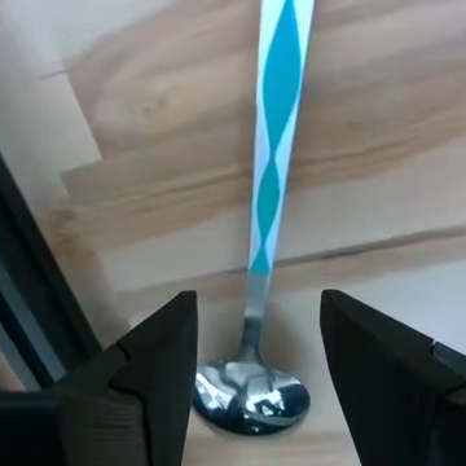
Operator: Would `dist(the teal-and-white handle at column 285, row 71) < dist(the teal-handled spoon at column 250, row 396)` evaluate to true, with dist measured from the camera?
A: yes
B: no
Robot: A
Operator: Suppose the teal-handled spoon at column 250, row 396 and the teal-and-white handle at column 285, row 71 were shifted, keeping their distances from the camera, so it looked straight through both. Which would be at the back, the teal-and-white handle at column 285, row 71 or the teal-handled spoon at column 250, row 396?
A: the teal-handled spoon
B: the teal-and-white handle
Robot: A
